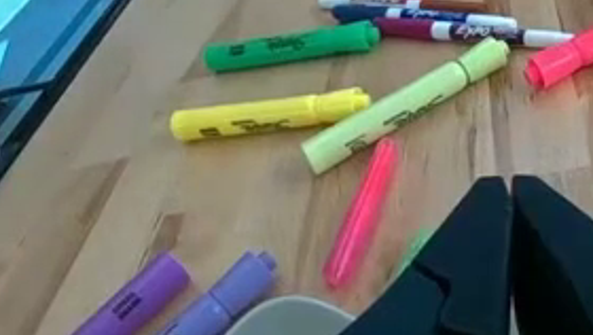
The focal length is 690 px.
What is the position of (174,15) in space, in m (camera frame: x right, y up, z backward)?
(-0.096, 0.124, -0.581)

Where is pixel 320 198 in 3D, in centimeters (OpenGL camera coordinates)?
(1.3, -1.5, -34.6)

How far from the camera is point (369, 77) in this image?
0.41 metres

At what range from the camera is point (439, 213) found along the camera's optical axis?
30.6 cm

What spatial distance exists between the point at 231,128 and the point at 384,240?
0.14 m

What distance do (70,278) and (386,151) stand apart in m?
0.17

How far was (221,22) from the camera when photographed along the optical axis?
0.54 meters

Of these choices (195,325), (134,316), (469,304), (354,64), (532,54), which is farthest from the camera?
(354,64)

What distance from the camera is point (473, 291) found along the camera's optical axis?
0.07m

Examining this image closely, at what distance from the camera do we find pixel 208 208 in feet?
1.23

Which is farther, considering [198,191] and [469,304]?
[198,191]

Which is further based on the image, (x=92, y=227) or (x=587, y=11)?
(x=92, y=227)

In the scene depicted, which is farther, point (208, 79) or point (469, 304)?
point (208, 79)

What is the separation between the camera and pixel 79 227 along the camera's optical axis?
1.343 ft

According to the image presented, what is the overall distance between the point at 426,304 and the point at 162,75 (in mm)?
461

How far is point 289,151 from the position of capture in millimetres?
384

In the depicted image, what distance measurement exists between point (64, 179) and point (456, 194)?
253 mm

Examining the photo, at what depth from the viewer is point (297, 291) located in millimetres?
308

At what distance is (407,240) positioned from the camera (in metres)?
0.30

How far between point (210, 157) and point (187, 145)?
26 millimetres

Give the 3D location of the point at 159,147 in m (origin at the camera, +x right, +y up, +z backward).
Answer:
(-0.078, 0.013, -0.437)

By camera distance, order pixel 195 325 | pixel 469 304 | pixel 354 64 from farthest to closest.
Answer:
1. pixel 354 64
2. pixel 195 325
3. pixel 469 304

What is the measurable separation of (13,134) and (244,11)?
0.582 ft
